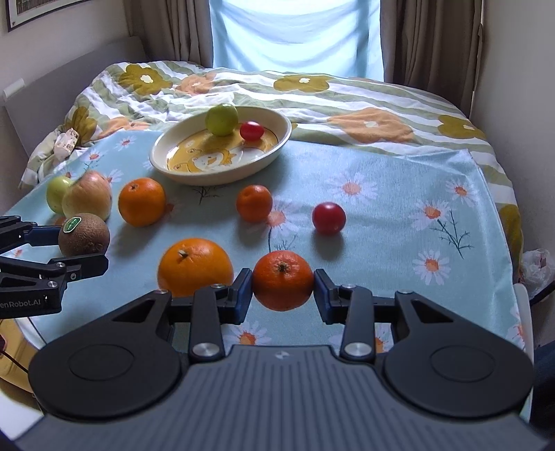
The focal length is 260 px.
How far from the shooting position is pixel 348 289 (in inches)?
3.87

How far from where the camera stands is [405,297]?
8.3cm

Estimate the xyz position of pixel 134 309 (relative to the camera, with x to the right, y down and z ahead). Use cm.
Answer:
(-5.2, 3.4, 7.6)

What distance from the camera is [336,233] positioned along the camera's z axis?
0.237 metres

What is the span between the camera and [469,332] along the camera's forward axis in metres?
0.053

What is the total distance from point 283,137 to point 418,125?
2.301 ft

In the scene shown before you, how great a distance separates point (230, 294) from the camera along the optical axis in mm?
101

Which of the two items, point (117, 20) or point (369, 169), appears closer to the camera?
point (369, 169)

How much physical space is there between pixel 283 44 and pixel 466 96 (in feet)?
3.714

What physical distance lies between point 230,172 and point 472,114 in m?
1.414

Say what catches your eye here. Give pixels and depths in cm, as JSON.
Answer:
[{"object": "small mandarin", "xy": [282, 281], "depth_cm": 12.4}]

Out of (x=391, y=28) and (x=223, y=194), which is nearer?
(x=223, y=194)

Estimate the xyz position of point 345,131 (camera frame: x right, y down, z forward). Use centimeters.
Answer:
(19.0, -24.1, 72.0)

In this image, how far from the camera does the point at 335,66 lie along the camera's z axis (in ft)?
4.551

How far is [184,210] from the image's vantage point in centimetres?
28.1

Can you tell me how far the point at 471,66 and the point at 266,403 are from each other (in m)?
1.524

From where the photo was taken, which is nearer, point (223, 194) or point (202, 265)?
point (202, 265)

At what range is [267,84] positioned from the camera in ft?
3.552
